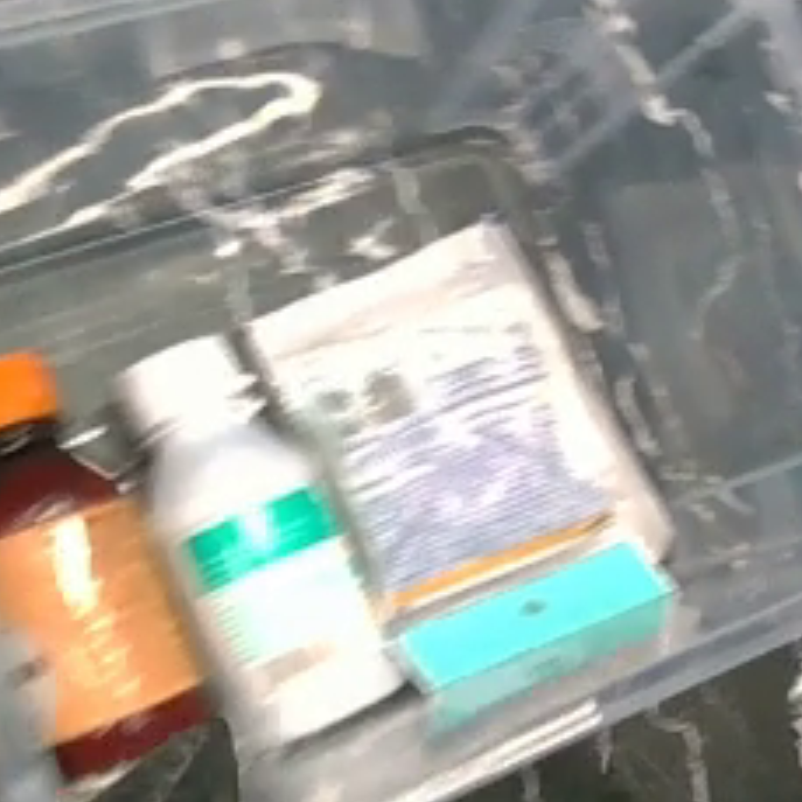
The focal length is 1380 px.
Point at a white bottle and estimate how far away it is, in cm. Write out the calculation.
Pixel: (243, 513)
Edge pixels: (173, 346), (327, 726)
Size in the image = √((327 - 173)² + (726 - 346)²) = 410 px
True size ≈ 9.9 cm
Depth = focal length × true size / size in the image = 1380 × 9.9 / 410 = 33.3 cm
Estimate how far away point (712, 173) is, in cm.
34.0
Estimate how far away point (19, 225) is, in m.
0.355
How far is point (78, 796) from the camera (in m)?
0.317
